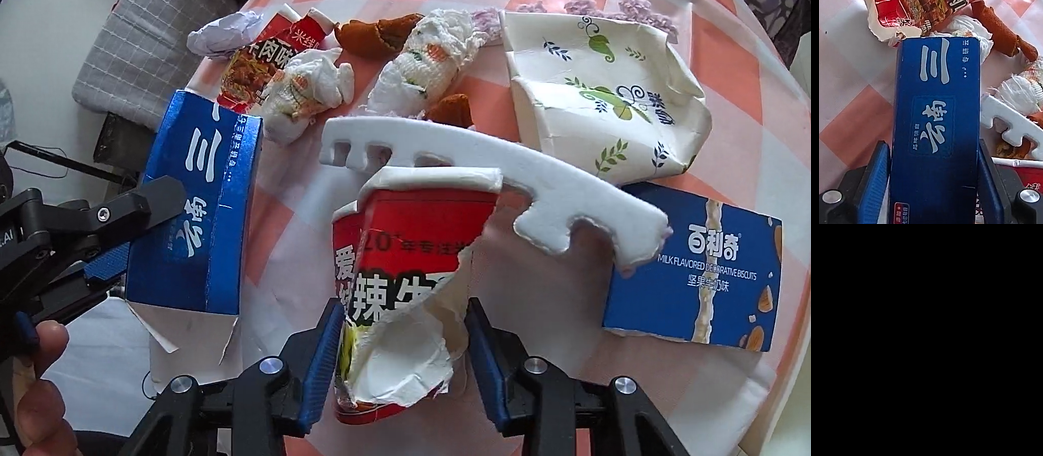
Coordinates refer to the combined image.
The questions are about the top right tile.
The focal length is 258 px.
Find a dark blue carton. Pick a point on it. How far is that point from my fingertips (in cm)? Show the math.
Where the fingertips would meet: pixel (930, 152), depth ≈ 13.1 cm
Dark blue carton: pixel (936, 125), depth ≈ 11.0 cm
Ahead = object depth - fingertip depth = 11.0 - 13.1 = -2.1 cm
Right of the fingertips ≈ 0.2 cm
Down from the fingertips ≈ -1.7 cm
Straight-line distance = √(ahead² + right² + down²) = √((-2.1)² + 0.2² + (-1.7)²) = 2.7 cm
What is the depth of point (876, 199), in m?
0.088
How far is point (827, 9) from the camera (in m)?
0.186
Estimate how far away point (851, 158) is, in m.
0.171
